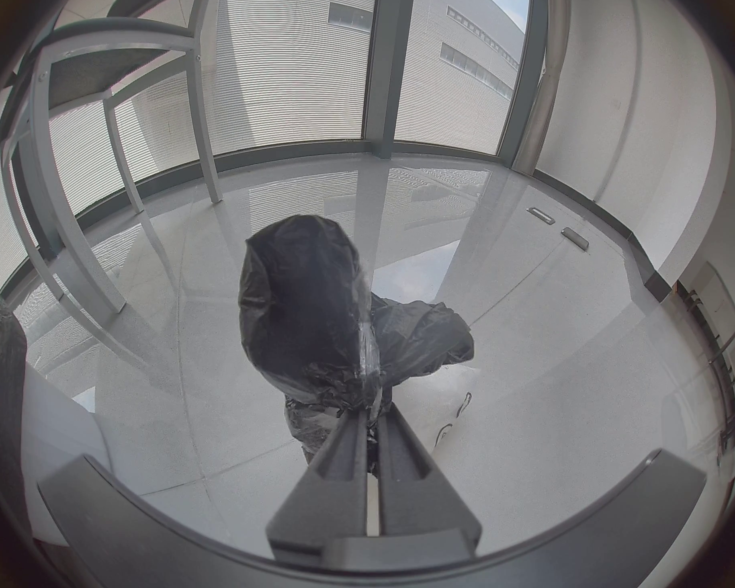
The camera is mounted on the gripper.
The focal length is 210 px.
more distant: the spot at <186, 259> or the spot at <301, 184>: spot at <301, 184>
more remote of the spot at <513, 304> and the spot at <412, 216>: spot at <412, 216>
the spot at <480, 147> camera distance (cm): 136.6
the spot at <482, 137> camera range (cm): 130.1
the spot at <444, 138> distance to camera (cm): 114.1
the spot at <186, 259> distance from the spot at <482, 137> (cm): 202.0
